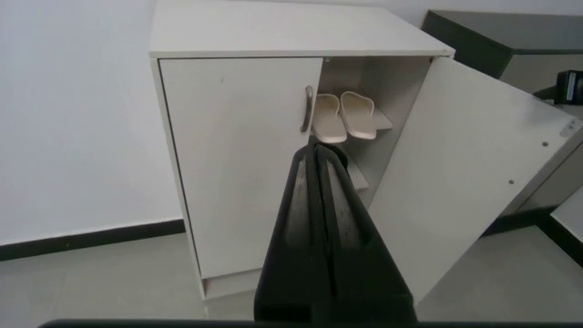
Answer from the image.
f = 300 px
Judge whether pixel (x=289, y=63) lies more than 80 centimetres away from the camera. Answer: Nope
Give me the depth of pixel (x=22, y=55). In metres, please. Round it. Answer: 0.57 metres
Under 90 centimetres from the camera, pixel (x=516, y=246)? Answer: Nope
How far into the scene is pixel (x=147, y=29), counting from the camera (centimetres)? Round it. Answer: 59 centimetres
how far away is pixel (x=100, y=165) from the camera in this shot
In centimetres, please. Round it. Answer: 77 centimetres
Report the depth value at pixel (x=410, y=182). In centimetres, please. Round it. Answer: 68 centimetres
